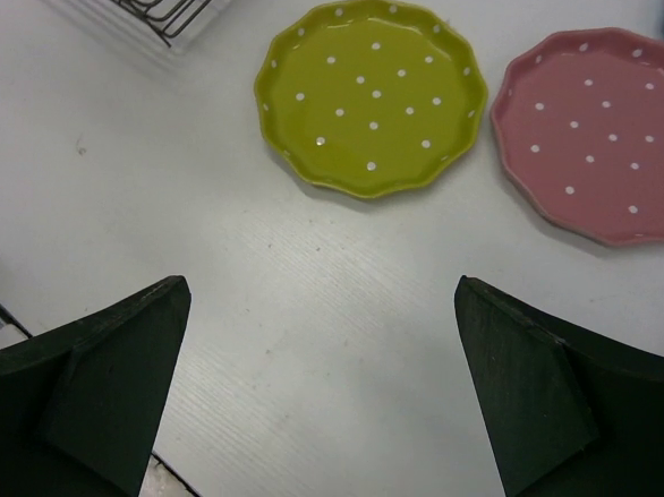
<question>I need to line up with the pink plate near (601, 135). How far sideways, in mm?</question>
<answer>233 millimeters right</answer>
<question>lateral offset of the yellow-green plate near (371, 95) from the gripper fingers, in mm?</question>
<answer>43 millimeters right</answer>
